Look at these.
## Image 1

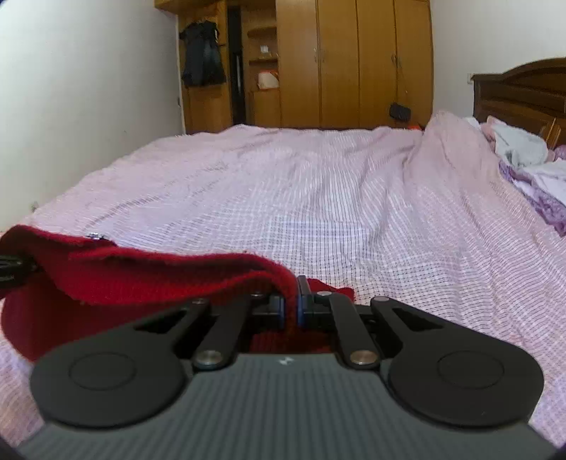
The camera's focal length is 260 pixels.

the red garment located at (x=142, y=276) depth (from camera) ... 0.15 m.
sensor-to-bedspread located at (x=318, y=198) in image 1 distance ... 0.53 m.
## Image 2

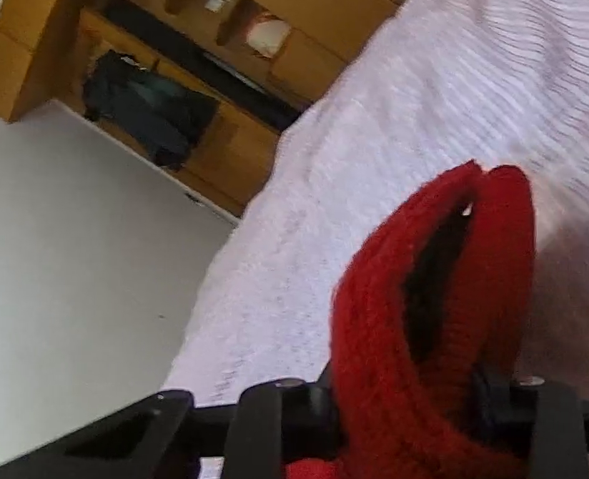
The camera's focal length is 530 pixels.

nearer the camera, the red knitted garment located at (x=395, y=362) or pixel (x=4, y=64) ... The red knitted garment located at (x=395, y=362).
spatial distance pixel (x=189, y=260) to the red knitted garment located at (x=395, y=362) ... 3.17 m.
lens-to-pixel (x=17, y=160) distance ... 2.91 m.
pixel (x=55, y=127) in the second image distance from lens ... 3.33 m.
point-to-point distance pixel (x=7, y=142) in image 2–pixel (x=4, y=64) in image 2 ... 0.48 m.
